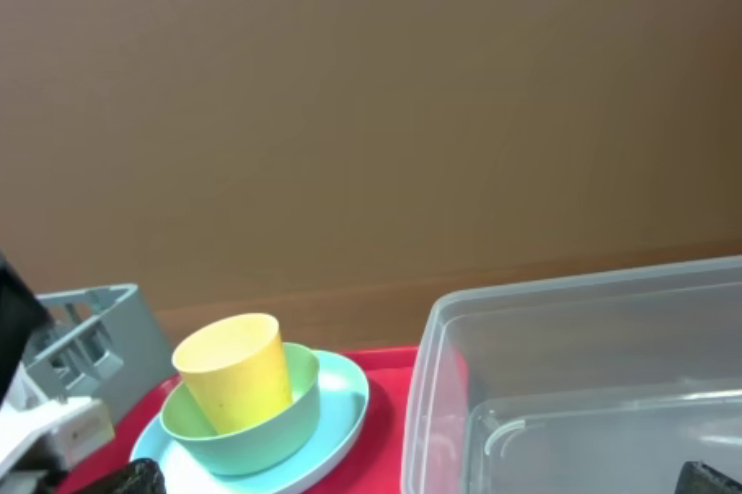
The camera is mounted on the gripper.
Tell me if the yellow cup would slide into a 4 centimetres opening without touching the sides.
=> No
